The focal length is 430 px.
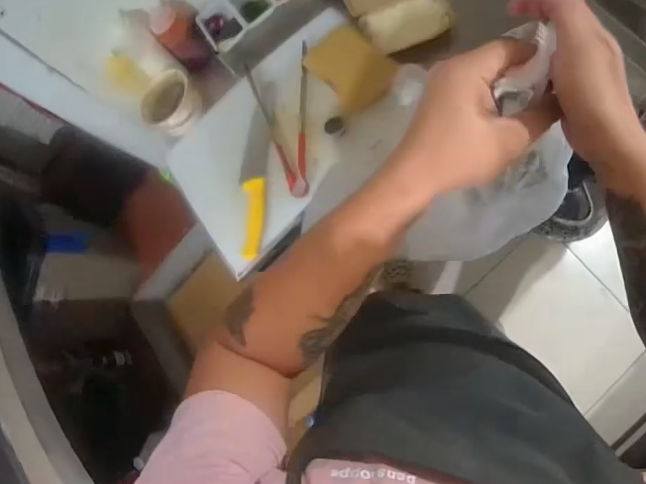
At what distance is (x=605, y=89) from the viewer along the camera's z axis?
7.92 inches

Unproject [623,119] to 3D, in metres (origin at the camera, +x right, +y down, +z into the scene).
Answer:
(0.176, -0.074, 0.203)

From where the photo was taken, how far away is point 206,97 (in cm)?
85.2

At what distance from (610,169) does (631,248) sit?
2.53 inches

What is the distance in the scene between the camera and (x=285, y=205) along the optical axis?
0.713 metres

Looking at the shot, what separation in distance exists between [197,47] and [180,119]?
0.527 ft

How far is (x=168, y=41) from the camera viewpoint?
74.1 cm

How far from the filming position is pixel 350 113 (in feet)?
2.286

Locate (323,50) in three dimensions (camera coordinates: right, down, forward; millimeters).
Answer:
(-15, -350, 743)

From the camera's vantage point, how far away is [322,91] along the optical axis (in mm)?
718

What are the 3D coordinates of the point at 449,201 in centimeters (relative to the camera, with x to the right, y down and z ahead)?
(12.7, -4.1, 42.0)

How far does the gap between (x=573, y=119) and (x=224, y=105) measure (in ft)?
2.258

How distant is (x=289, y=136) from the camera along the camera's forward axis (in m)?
0.726

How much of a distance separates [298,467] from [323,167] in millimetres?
531

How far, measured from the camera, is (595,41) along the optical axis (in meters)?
0.198

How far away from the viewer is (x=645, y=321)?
251 millimetres
